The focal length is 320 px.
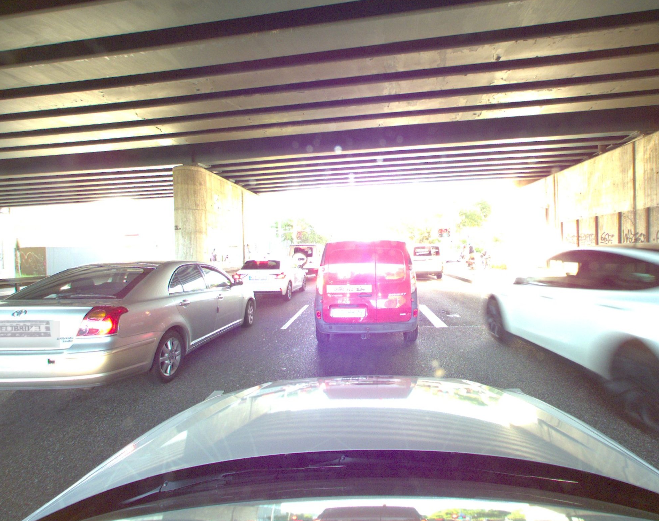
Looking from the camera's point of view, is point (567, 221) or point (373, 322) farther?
point (567, 221)

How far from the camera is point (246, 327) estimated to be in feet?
22.3

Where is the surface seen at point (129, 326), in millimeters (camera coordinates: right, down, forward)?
(-2011, 656, 3564)

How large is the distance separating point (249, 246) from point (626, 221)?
53.4 ft

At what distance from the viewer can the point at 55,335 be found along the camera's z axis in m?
3.37

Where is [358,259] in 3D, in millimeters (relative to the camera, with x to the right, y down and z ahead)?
(490, -13, 5184)

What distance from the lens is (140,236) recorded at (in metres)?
66.0

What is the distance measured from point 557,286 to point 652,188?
27.6 feet

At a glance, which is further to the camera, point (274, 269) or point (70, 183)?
point (70, 183)

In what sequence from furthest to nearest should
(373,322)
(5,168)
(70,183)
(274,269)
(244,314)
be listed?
(70,183), (5,168), (274,269), (244,314), (373,322)

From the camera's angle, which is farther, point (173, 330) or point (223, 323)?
point (223, 323)

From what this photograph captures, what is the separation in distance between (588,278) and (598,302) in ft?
1.31

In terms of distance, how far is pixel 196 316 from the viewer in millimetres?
4786

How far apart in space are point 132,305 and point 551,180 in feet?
53.5

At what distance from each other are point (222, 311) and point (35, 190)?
2086cm

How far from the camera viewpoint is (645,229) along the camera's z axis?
888cm

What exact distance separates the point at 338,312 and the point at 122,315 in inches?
109

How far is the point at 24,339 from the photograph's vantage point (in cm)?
336

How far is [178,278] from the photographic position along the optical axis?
15.3ft

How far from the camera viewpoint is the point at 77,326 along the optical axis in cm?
335

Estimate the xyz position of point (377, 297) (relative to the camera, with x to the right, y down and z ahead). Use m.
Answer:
(0.80, 0.58, 5.15)

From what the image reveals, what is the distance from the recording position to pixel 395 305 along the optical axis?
5.14m

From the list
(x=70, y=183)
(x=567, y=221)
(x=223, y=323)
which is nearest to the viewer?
(x=223, y=323)
